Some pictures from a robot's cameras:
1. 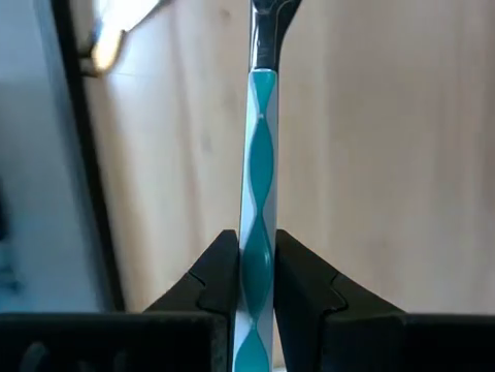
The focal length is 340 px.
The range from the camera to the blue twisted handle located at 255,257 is 9 cm.
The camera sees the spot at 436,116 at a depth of 15 cm.
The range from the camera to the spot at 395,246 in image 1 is 17 cm.
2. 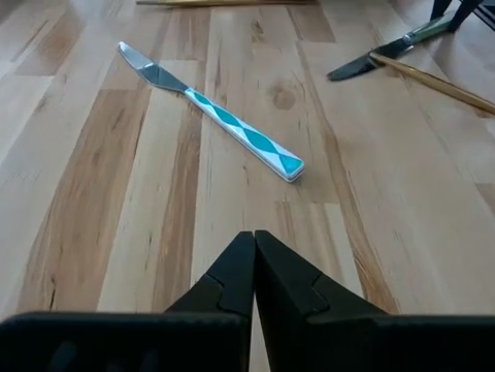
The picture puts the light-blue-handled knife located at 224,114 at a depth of 25 cm.
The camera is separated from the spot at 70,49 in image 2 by 31 cm.
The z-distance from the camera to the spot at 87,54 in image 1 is 24 cm.
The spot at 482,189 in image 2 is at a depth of 23 cm.
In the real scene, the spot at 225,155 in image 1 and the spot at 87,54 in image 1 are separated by 14 cm, point to point.
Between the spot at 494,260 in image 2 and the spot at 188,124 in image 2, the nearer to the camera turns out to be the spot at 494,260 in image 2.
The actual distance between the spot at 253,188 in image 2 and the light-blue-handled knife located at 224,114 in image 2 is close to 7 cm.
